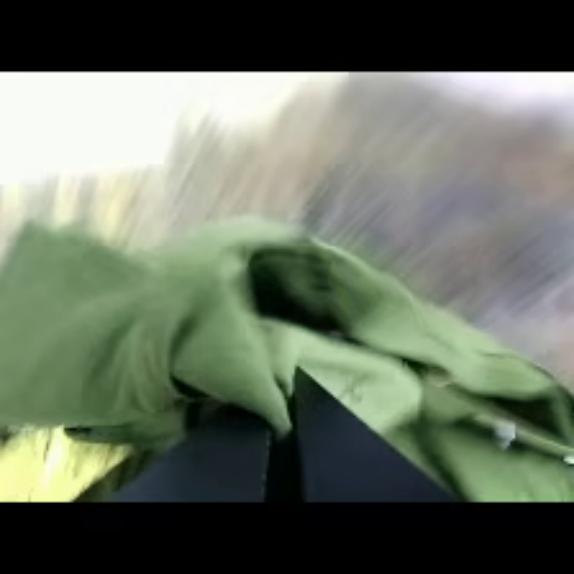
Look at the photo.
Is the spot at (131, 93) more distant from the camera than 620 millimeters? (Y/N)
N.
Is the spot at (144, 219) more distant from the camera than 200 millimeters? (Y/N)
Y.
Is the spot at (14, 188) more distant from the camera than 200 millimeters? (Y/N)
Y.
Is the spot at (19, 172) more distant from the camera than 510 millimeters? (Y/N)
N.
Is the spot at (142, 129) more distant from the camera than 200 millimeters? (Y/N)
Y.
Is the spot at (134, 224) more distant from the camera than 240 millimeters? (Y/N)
Y.
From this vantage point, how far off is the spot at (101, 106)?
385 millimeters.
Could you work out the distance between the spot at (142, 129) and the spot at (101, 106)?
30 millimeters.
